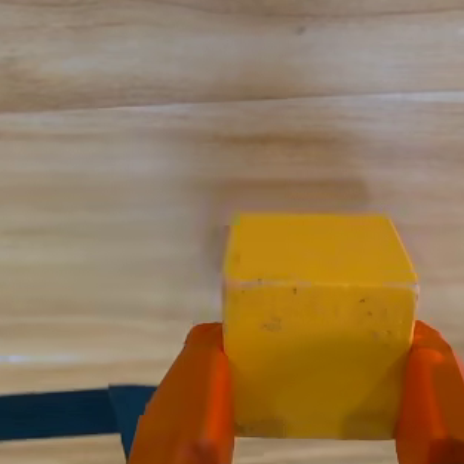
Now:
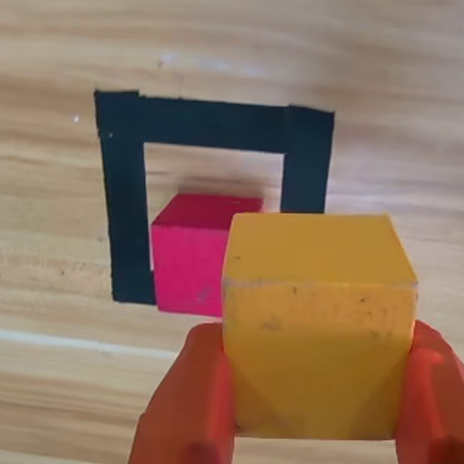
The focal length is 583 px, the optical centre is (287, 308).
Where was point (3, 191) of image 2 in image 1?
out of view
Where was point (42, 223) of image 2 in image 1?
out of view
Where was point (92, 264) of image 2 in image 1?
out of view
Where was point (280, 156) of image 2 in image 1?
[116, 436]
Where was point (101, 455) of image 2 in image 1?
out of view
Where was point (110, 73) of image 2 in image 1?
out of view
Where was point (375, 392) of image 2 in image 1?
moved
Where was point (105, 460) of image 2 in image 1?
out of view
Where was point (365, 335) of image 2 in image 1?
moved
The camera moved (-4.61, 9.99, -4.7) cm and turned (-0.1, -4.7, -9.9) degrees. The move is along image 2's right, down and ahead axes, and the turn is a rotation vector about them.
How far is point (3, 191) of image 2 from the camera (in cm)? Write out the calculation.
Match in image 1: out of view, so can't triangulate
Depth by eye ~ 27.4 cm
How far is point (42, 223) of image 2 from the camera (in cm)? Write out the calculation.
Match in image 1: out of view, so can't triangulate
Depth by eye ~ 28.0 cm
